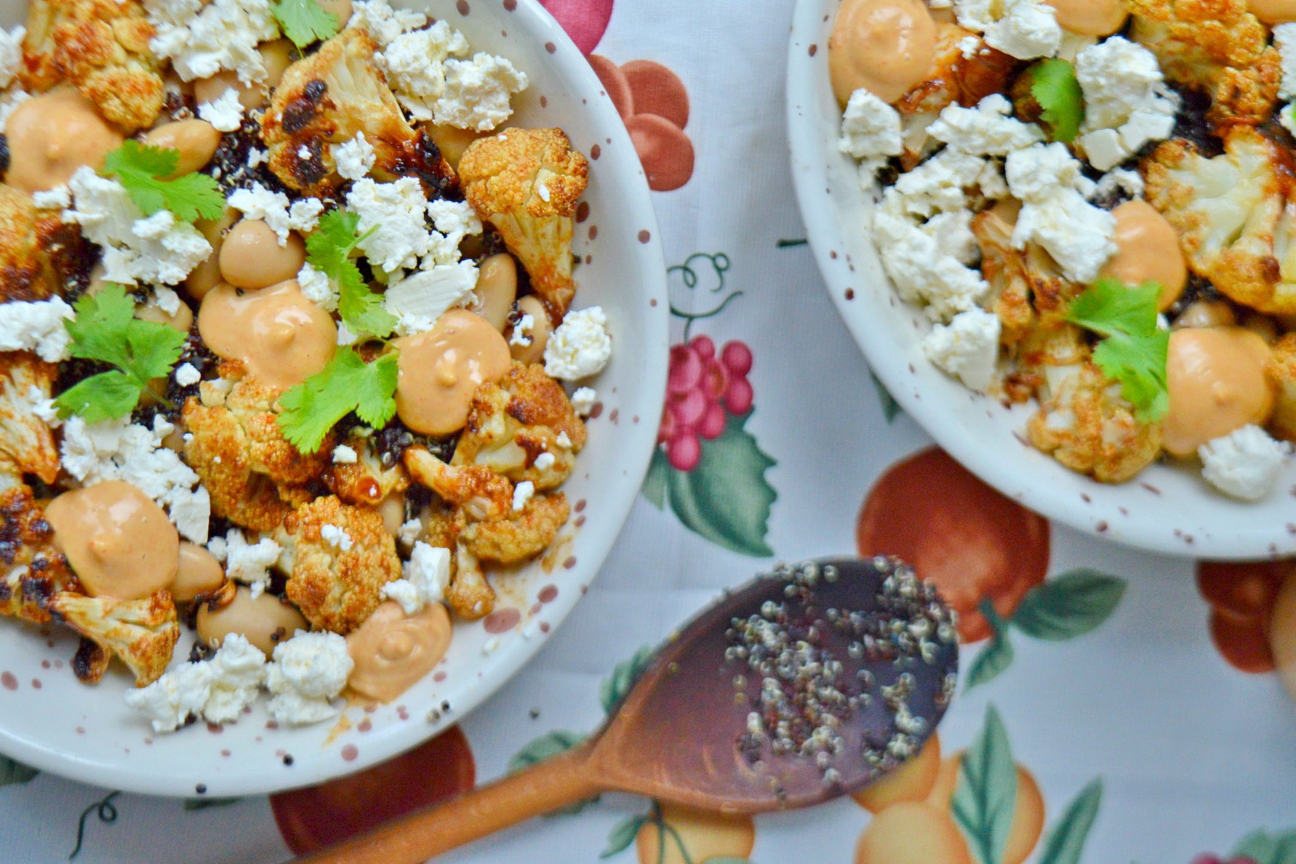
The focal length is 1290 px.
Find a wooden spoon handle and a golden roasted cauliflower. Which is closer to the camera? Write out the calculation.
Wooden spoon handle: at (469, 814), depth: about 32.5 cm
Golden roasted cauliflower: at (531, 202), depth: about 29.4 cm
Depths: 29.4 < 32.5
Closer: golden roasted cauliflower
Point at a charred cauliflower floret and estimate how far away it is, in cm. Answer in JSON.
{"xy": [1209, 36], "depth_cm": 30.1}
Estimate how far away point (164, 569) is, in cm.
29.3
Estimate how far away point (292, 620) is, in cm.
30.6
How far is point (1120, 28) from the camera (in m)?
0.310
